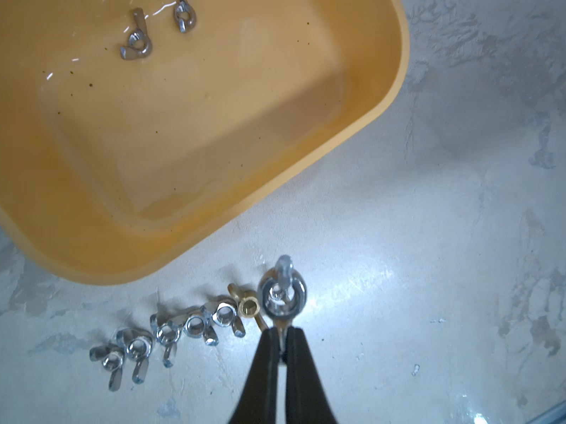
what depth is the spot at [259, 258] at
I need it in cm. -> About 19.7 centimeters.
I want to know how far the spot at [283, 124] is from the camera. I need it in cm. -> Roughly 19.0 centimeters from the viewpoint.
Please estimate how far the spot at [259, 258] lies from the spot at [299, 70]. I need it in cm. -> 14.7 centimeters or so.
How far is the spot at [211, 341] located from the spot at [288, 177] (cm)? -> Just about 14.4 centimeters.
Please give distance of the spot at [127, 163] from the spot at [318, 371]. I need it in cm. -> Approximately 22.3 centimeters.
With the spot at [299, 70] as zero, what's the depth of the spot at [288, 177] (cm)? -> Around -5.6 centimeters, I think.
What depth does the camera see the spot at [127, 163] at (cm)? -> Somewhere near 17.4 centimeters.
